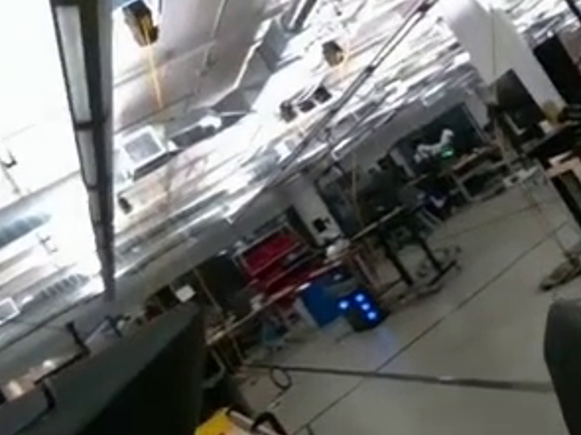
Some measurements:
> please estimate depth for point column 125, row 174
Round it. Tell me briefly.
The depth of point column 125, row 174 is 5.2 m.
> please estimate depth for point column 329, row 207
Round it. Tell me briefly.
The depth of point column 329, row 207 is 5.6 m.
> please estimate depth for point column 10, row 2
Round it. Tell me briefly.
The depth of point column 10, row 2 is 2.6 m.
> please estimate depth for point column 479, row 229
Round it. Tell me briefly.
The depth of point column 479, row 229 is 6.0 m.
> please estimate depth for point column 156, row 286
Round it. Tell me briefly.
The depth of point column 156, row 286 is 5.3 m.
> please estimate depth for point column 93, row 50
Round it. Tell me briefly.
The depth of point column 93, row 50 is 2.4 m.
